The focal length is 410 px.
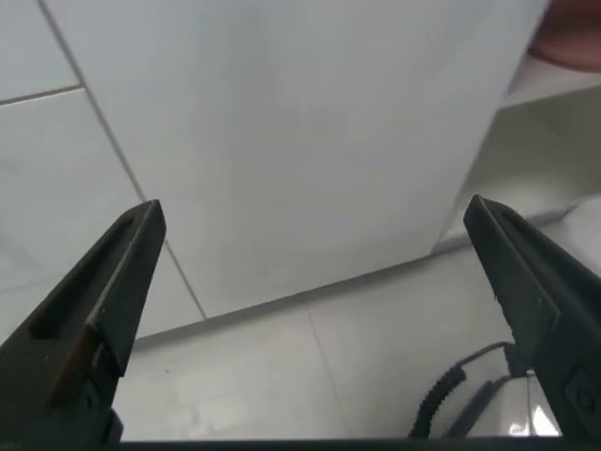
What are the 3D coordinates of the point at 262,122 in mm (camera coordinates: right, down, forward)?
(-34, -89, 355)

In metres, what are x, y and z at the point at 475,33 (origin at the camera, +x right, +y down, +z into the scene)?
(0.149, -0.165, 0.357)

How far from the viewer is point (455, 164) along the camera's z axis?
51.4cm

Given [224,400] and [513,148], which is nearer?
[224,400]

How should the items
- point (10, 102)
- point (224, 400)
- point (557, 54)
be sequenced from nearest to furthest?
point (10, 102), point (557, 54), point (224, 400)

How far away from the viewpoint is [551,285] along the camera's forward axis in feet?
0.302

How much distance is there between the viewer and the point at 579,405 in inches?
3.25

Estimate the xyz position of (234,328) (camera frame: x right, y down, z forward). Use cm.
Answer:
(-11.9, 18.4, 72.7)

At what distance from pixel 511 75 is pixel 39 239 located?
1.610 ft

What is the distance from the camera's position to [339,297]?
766 mm

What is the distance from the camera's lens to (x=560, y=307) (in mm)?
88

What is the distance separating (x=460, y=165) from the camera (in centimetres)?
52.0

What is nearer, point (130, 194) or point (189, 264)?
point (130, 194)

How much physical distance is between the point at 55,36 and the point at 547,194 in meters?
0.781

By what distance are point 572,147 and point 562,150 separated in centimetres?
1.7

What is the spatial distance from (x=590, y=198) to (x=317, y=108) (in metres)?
0.644

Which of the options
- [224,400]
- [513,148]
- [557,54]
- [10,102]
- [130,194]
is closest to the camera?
[10,102]

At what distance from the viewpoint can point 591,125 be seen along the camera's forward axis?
2.448ft

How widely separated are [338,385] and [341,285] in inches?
7.19

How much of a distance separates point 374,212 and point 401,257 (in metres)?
0.173

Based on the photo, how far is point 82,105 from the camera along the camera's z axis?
28.8 centimetres

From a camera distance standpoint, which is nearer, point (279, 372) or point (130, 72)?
point (130, 72)

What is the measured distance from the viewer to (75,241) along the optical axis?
0.397 metres
